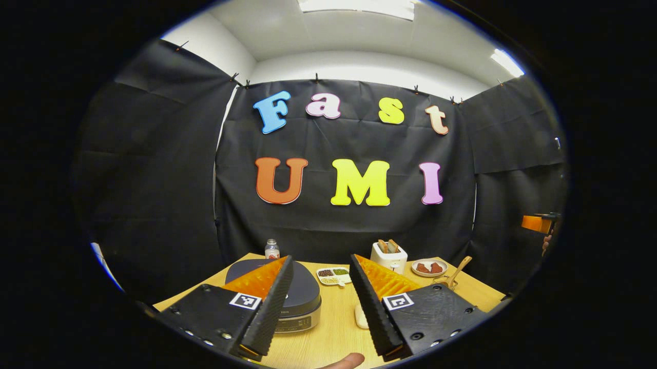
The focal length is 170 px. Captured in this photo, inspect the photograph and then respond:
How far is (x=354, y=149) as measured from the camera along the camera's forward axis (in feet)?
3.004

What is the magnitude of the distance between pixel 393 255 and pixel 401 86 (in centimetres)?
131.1

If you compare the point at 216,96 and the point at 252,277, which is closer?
the point at 252,277

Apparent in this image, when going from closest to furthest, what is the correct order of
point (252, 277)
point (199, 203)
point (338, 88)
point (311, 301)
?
1. point (252, 277)
2. point (311, 301)
3. point (199, 203)
4. point (338, 88)

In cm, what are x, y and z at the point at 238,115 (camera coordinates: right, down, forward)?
(-62.6, -57.1, 94.8)

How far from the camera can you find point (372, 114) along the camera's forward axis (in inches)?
36.48

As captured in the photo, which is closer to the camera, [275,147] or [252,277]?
[252,277]

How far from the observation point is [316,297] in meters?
0.283

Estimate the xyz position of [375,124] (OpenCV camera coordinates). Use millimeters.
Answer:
(304, -431, 918)

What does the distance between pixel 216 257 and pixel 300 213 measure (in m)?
0.700

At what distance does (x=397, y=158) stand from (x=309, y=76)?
1014mm

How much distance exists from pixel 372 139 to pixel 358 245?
695 millimetres

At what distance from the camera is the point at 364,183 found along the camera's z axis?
893mm

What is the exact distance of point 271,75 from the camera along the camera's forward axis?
1.080 m

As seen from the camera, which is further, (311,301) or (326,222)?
(326,222)

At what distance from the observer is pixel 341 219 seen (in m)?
0.866

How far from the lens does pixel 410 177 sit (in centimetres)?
87.1

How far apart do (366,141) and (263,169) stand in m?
0.634

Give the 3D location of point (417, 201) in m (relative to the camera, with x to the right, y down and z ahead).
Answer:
(0.518, 0.101, 0.833)

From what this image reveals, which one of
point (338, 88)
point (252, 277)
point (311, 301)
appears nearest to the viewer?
point (252, 277)

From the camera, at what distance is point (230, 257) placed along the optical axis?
2.768 feet

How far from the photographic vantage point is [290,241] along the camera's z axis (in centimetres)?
85.5

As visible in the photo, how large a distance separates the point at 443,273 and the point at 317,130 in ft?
3.556
